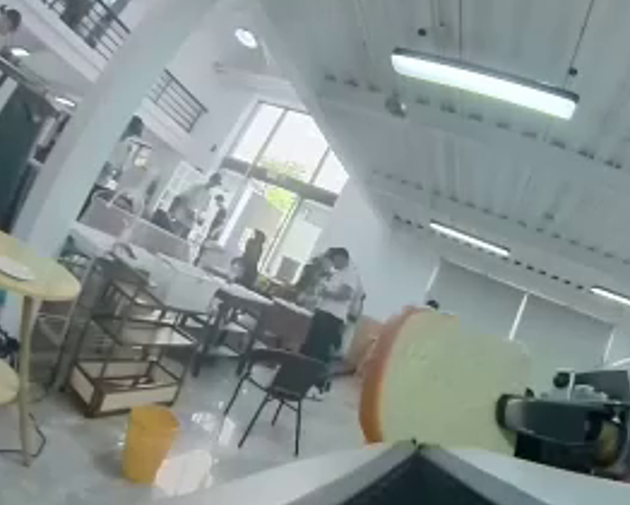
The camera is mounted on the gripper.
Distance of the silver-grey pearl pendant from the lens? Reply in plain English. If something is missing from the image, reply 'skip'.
skip

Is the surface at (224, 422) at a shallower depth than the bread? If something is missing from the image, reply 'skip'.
Nope.

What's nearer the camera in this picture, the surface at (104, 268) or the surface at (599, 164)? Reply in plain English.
Comparing how far the surface at (104, 268) and the surface at (599, 164) are from the camera, the nearer is the surface at (104, 268).

